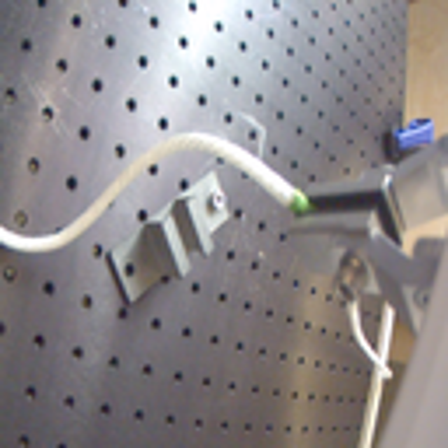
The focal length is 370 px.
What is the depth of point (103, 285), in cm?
21.8
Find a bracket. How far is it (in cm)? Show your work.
Position in the image: (159, 250)
Edge pixels: (120, 285), (223, 200)
Span in the image = sqrt((223 - 120)^2 + (285 - 200)^2) = 134 px
Actual span ≈ 8.3 cm
Depth = focal length * actual span / span in the image = 370 * 8.3 / 134 = 22.9 cm
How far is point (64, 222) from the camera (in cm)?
20.4
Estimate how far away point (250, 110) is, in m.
0.286
